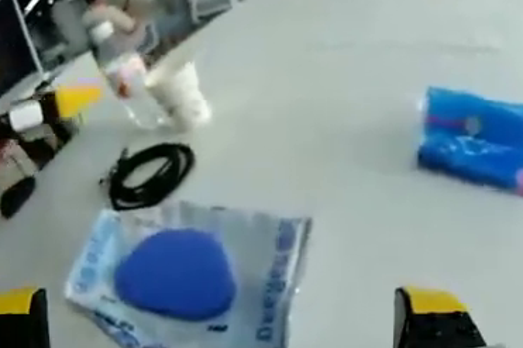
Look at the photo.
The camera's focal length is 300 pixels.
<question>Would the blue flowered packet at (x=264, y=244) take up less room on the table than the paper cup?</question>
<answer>no</answer>
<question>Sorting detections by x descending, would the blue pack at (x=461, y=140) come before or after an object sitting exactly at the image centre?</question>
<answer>before</answer>
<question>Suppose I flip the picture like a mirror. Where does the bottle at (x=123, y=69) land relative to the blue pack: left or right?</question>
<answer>right</answer>
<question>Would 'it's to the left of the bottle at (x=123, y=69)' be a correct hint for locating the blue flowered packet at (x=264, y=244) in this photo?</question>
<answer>no</answer>
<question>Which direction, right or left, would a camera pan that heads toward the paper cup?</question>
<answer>left</answer>
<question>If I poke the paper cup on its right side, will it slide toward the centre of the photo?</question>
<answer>no</answer>
